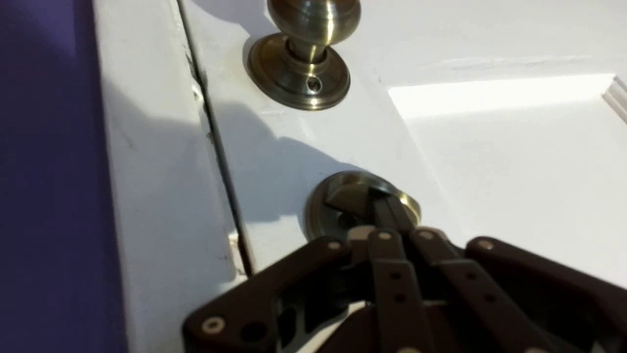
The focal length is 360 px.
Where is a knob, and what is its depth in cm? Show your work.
Location: (297, 69)
Endpoints: (255, 43), (339, 56)
Size in the image = √((339 − 255)² + (56 − 43)²) = 85 px
Real size ≈ 5.7 cm
Distance from the camera = focal length × real size / size in the image = 360 × 5.7 / 85 = 24.1 cm
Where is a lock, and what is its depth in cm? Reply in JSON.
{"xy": [338, 201], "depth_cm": 18.2}
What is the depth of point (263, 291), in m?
0.096
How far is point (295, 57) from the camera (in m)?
0.219
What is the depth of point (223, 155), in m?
0.191
